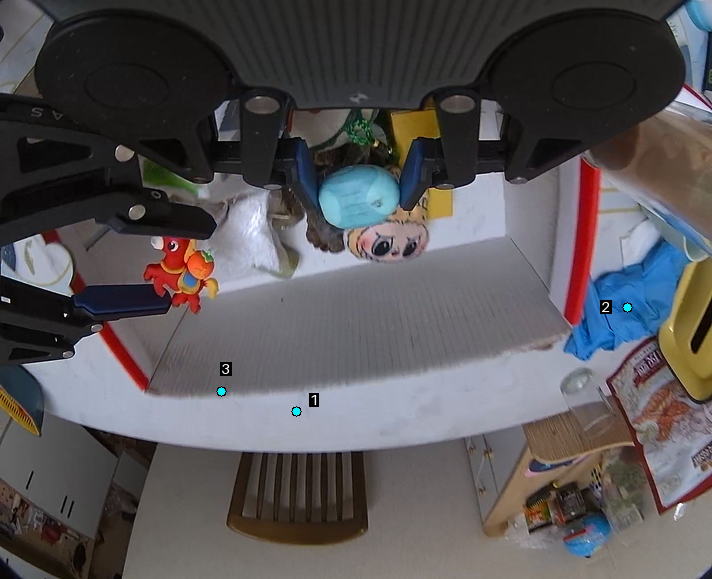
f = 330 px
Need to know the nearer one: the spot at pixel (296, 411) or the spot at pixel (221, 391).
The spot at pixel (221, 391).
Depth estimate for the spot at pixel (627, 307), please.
About 24.7 cm.
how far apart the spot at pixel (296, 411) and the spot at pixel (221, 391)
About 20.9 cm.
